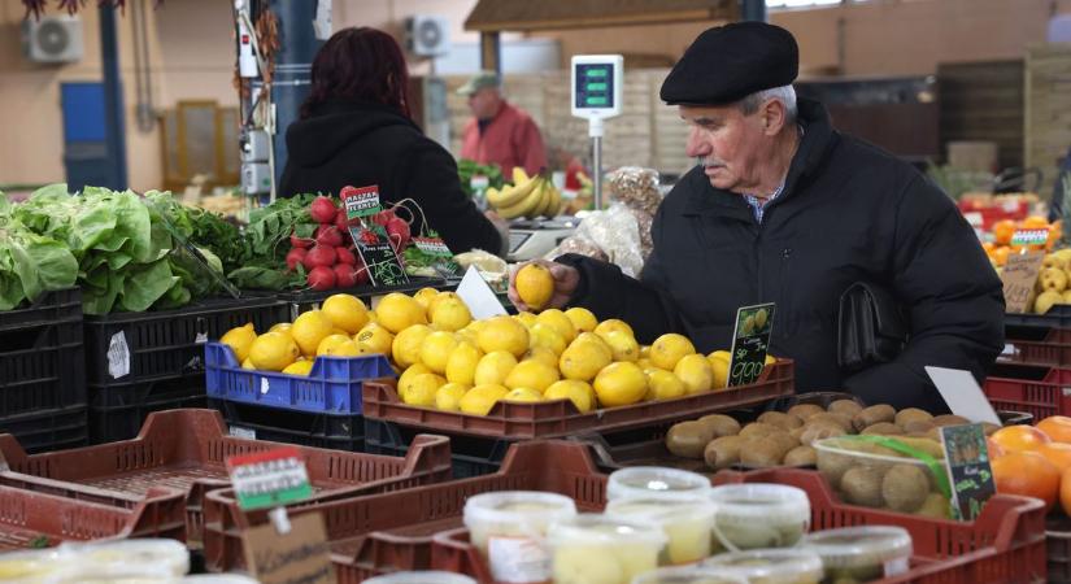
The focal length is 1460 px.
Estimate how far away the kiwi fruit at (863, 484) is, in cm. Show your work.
Endpoints: (839, 486), (881, 486)
Physical size ≈ 6.5 cm
Size in pixels = 881 − 839 = 42 px
Distance = focal length × physical size ÷ size in pixels = 1460 × 6.5 ÷ 42 = 226.0 cm
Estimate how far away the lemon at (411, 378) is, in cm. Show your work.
Endpoints: (425, 366), (398, 394)
Physical size ≈ 7.7 cm
Size in pixels = √((425 − 398)² + (394 − 366)²) = 39 px
Distance = focal length × physical size ÷ size in pixels = 1460 × 7.7 ÷ 39 = 288.3 cm
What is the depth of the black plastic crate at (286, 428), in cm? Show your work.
Endpoints: (210, 406), (364, 424)
Physical size ≈ 32.3 cm
Size in pixels = √((364 − 210)² + (424 − 406)²) = 155 px
Distance = focal length × physical size ÷ size in pixels = 1460 × 32.3 ÷ 155 = 304.2 cm
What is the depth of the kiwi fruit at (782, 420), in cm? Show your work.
Endpoints: (761, 414), (801, 426)
Physical size ≈ 7.8 cm
Size in pixels = √((801 − 761)² + (426 − 414)²) = 42 px
Distance = focal length × physical size ÷ size in pixels = 1460 × 7.8 ÷ 42 = 271.1 cm
